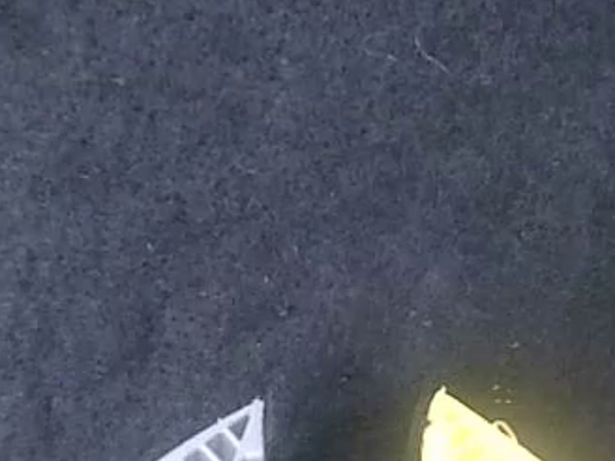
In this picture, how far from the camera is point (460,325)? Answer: ~13.6 cm.
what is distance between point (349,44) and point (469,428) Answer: ~6.5 cm.
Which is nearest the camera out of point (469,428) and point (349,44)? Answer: Point (469,428).
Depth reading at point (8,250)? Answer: ~13.8 cm.
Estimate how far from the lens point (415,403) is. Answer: ~13.5 cm.
